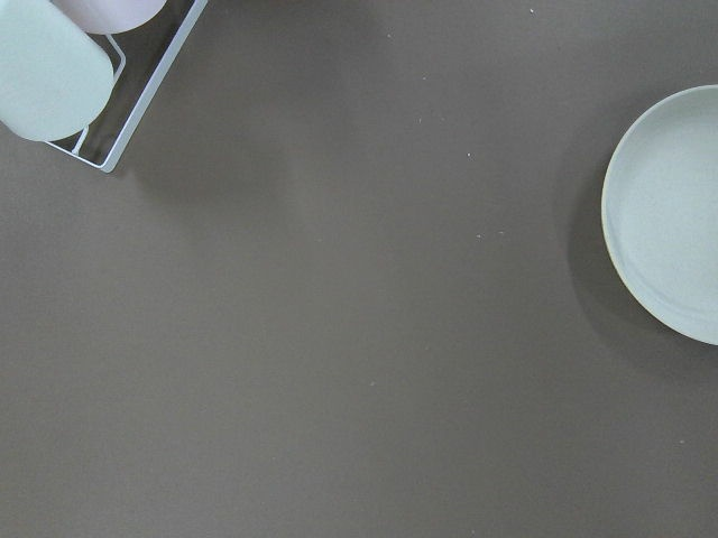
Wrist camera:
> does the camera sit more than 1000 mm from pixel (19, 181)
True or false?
false
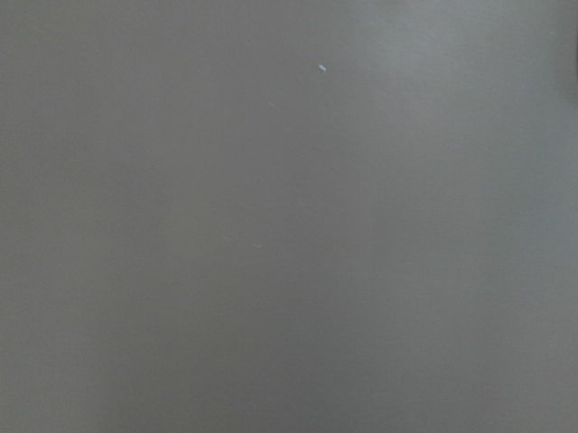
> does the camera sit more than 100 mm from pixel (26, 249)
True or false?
true
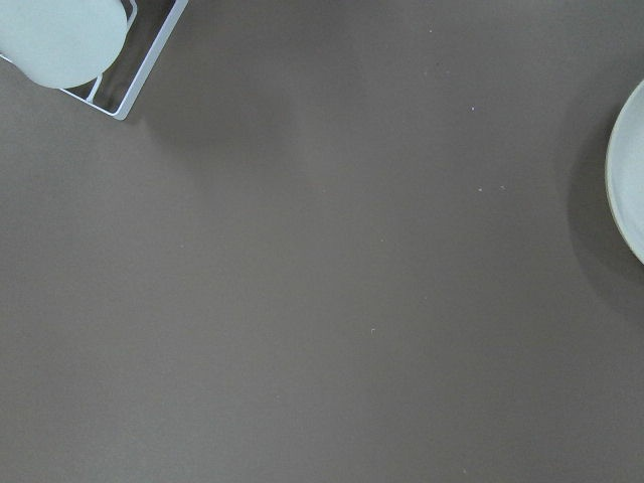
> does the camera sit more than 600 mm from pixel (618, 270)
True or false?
false
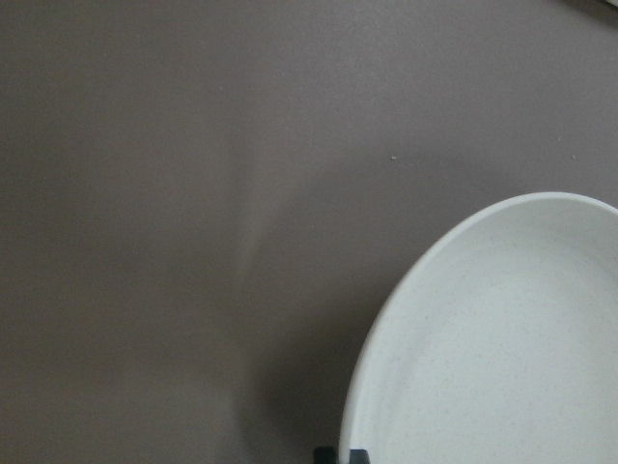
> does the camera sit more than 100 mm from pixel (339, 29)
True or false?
true
